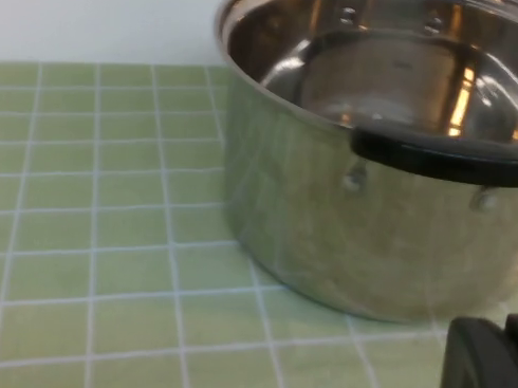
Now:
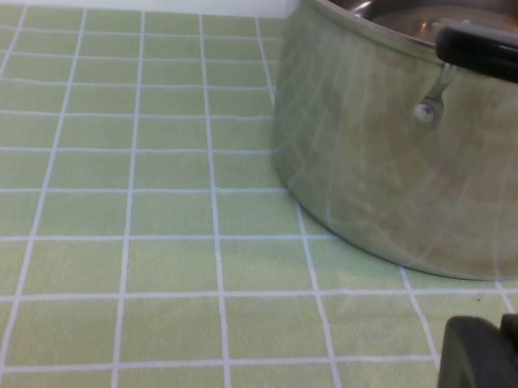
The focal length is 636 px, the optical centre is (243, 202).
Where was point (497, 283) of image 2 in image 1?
[433, 326]
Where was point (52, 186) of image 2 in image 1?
[17, 249]
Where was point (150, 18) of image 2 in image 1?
[105, 71]
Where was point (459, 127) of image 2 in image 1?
[384, 196]
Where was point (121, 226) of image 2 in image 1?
[85, 287]
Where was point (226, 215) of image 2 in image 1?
[184, 269]
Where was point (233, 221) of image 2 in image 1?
[190, 275]
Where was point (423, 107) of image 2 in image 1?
[350, 178]
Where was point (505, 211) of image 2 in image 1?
[431, 263]
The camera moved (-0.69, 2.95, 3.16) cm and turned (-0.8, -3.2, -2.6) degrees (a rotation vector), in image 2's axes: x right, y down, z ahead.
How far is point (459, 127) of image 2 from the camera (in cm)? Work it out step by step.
Match in image 1: (384, 196)
Lens distortion: small
Corrected for the turn = (384, 196) rotated by (0.8, 3.2, 2.6) degrees = (422, 194)
Shift in y = 194 − 127 = 67 px
Pixels from centre = 194 − 202 = -8 px
Depth = (focal length × move down − pixels from centre × move ahead) ÷ shift = (636 × 2.95 − (-8) × 3.16) ÷ 67 = (1876.2 − (-25.28)) ÷ 67 = 1901.48 ÷ 67 = 28.4 cm
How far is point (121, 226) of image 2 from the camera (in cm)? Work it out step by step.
Match in image 1: (85, 287)
Lens distortion: small
Corrected for the turn = (85, 287) rotated by (0.8, 3.2, 2.6) degrees = (119, 271)
Shift in y = 271 − 226 = 45 px
Pixels from centre = 271 − 202 = 69 px
Depth = (focal length × move down − pixels from centre × move ahead) ÷ shift = (636 × 2.95 − 69 × 3.16) ÷ 45 = (1876.2 − 218.04) ÷ 45 = 1658.16 ÷ 45 = 36.8 cm
